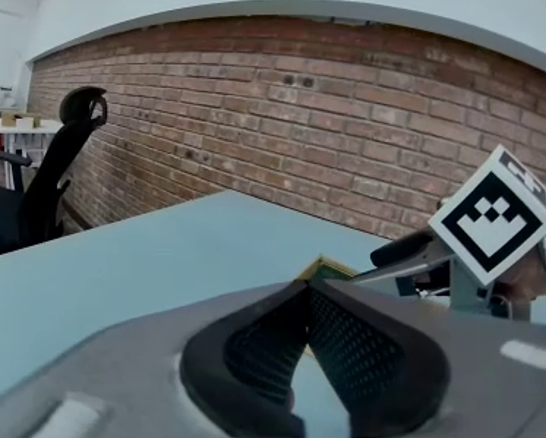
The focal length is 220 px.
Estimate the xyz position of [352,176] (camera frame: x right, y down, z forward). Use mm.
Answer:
(251, -132, 666)

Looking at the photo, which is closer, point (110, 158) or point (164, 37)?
point (164, 37)

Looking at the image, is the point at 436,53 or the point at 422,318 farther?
the point at 436,53

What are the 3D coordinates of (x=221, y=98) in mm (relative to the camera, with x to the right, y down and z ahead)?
(-215, -460, 787)

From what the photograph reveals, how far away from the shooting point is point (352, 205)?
2.273 ft

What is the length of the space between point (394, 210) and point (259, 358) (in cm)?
68.3

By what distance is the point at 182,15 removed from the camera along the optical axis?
678 millimetres

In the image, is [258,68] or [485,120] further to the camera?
[258,68]

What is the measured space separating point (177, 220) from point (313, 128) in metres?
0.49

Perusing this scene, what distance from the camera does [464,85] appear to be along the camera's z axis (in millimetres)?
433

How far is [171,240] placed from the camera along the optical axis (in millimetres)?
475

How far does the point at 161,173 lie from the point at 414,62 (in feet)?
3.75

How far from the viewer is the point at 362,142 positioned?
2.041 feet

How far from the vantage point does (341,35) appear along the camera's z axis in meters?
0.54

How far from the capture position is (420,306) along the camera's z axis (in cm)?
8.0

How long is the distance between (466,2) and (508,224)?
0.68m

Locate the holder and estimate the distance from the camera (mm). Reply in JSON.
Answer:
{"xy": [325, 271], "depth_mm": 338}

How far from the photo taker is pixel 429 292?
163mm
